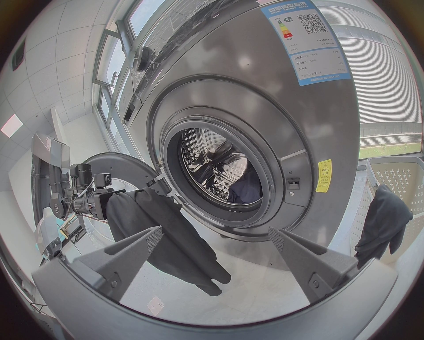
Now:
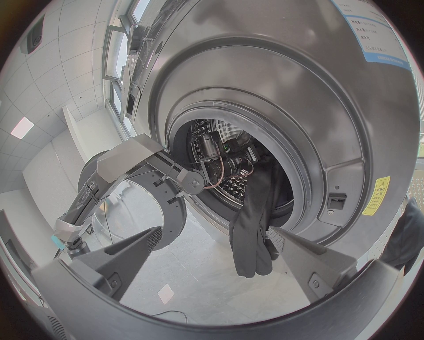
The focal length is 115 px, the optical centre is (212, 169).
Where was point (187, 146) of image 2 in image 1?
[178, 150]
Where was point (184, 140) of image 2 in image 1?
[176, 145]
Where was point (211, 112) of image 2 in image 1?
[200, 123]
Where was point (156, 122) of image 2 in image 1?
[152, 129]
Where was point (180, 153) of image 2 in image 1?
[172, 156]
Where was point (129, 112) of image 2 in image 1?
[126, 119]
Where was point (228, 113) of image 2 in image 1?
[212, 124]
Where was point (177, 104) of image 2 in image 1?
[174, 116]
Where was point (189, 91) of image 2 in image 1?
[184, 108]
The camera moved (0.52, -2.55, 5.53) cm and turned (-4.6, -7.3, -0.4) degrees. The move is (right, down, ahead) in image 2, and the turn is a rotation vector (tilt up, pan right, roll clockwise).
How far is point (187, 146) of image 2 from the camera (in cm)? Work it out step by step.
Same point in image 1: (178, 150)
Lens distortion: small
Corrected for the turn = (178, 150) rotated by (4.6, 7.3, 0.4) degrees = (193, 141)
Shift in x = 193 - 187 = 6 px, too small to triangulate
Estimated depth ≈ 31.1 cm
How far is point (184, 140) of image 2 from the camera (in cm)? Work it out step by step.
Same point in image 1: (176, 145)
Lens distortion: small
Corrected for the turn = (176, 145) rotated by (4.6, 7.3, 0.4) degrees = (191, 136)
Shift in x = 191 - 184 = 7 px, too small to triangulate
Estimated depth ≈ 27.8 cm
